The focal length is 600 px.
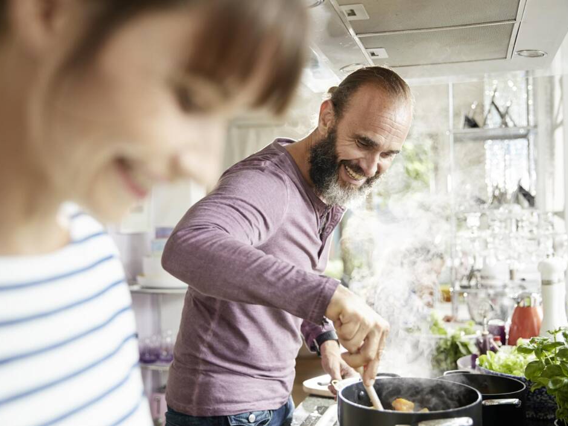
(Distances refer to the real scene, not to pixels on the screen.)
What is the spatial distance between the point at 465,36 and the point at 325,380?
0.94m

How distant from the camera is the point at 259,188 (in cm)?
119

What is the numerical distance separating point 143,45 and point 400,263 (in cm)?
224

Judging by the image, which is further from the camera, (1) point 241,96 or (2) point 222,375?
(2) point 222,375

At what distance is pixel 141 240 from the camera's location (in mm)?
3743

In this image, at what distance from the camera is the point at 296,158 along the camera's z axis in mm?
1498

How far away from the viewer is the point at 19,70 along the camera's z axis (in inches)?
14.3

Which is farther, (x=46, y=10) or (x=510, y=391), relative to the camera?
(x=510, y=391)

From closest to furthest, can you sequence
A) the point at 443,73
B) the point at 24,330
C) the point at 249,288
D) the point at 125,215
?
the point at 125,215
the point at 24,330
the point at 249,288
the point at 443,73

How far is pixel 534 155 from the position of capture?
4.76 meters

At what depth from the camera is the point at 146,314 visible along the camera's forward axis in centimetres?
367

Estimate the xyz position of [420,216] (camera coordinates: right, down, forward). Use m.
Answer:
(0.85, 0.02, 3.73)

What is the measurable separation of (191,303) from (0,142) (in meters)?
0.99

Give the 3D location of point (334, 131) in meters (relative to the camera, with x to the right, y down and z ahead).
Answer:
(0.13, -0.21, 1.54)

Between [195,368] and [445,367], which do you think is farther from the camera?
[445,367]

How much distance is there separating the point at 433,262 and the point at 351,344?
9.09 ft

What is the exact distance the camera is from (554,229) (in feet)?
12.7

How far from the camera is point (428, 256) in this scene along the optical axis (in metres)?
3.41

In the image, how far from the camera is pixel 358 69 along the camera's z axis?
1.61 meters

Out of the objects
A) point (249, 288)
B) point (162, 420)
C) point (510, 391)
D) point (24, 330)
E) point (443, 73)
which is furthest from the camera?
point (162, 420)

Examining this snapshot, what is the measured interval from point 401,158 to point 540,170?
1324 millimetres

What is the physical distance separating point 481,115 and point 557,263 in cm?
307

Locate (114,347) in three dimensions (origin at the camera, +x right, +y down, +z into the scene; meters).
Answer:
(-0.19, 0.15, 0.67)
